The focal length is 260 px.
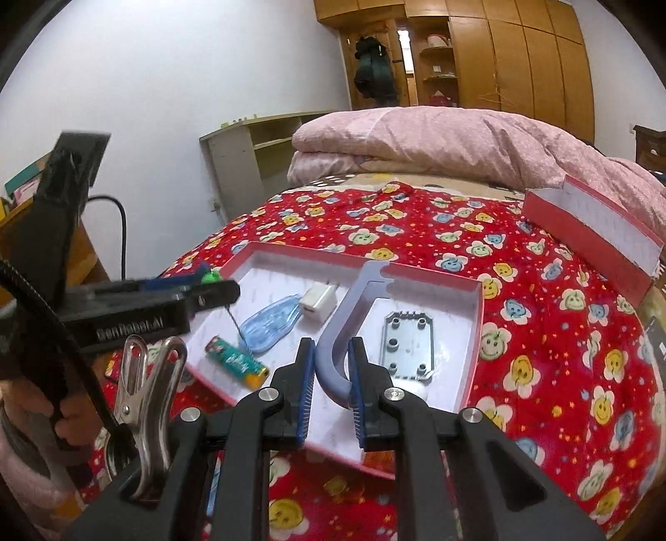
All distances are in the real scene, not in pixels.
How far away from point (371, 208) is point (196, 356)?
37.3 centimetres

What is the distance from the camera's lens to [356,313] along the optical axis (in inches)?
4.93

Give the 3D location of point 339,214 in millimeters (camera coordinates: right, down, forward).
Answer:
(11, -117, 449)

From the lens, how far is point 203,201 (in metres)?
1.406

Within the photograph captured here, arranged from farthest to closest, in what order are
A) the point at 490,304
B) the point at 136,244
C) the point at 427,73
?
the point at 427,73, the point at 136,244, the point at 490,304

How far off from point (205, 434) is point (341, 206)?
46.2 cm

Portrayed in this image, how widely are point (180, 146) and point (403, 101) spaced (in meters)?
2.554

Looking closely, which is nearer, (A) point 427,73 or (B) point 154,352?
(B) point 154,352

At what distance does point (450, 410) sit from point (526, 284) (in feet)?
0.590

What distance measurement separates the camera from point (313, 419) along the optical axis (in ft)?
0.586

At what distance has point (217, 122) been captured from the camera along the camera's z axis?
1.314 m

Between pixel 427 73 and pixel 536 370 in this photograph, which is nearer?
pixel 536 370

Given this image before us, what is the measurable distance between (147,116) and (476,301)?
1.576m

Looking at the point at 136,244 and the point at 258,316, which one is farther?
the point at 136,244

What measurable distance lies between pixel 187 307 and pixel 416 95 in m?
3.488

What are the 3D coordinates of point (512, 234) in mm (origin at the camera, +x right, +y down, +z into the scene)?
(274, -70, 318)

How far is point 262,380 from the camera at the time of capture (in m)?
0.206

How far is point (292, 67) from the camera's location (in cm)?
174.9

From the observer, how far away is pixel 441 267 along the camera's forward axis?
282mm

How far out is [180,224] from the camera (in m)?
1.291

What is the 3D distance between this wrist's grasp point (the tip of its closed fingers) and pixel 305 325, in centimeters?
12.2

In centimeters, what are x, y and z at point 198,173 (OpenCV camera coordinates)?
(-81.8, -65.0, 131.4)

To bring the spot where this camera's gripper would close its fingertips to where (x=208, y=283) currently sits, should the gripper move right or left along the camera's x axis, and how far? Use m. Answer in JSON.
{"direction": "left", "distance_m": 0.084}

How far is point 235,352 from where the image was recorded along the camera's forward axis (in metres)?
0.226

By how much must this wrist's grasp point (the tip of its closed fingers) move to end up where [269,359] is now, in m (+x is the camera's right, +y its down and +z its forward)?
(-0.060, 0.038, 0.097)

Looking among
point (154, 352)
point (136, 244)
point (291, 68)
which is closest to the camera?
point (154, 352)

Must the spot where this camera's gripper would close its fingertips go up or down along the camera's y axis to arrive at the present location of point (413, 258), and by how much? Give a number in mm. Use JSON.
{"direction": "up", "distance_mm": 64}
